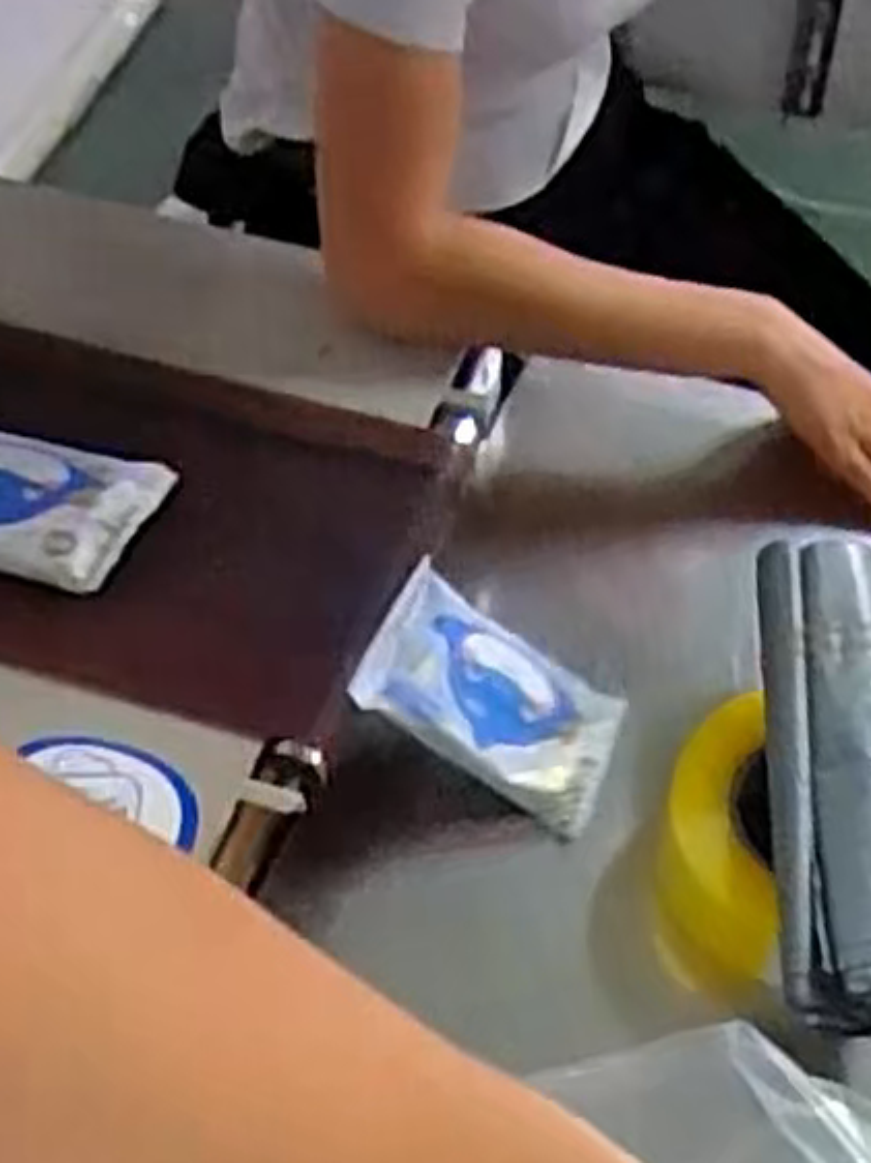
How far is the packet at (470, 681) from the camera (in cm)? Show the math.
Opposite edges: (379, 627), (606, 774)
Physical size ≈ 13.7 cm
Size in the image = sqrt((606 - 379)^2 + (774 - 627)^2) = 270 px
Focal length ≈ 1470 px
Depth = focal length * physical size / size in the image = 1470 * 13.7 / 270 = 74.6 cm
